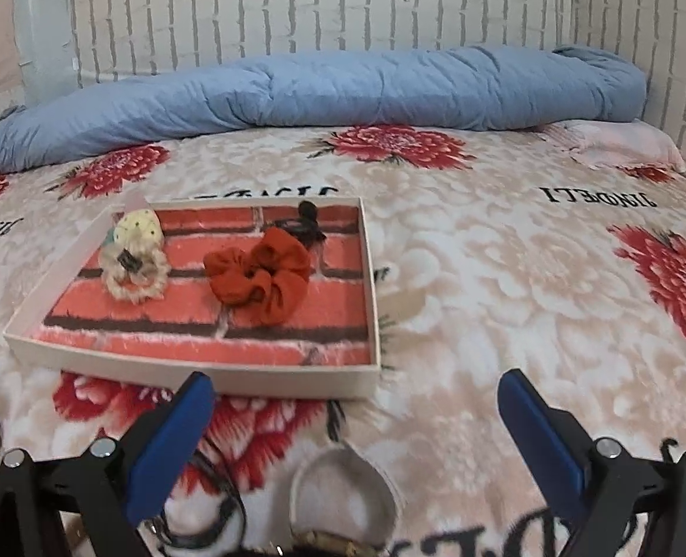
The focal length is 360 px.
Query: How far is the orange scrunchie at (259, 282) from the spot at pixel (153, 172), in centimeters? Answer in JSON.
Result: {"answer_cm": 46}
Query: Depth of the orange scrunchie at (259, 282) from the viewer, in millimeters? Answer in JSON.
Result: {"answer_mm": 278}
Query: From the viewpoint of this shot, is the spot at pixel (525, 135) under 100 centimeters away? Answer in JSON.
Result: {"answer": true}
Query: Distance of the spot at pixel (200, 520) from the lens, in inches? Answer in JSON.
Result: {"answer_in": 6}
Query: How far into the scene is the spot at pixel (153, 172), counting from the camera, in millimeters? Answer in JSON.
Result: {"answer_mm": 579}
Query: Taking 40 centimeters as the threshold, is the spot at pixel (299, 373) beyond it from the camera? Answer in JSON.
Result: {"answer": false}
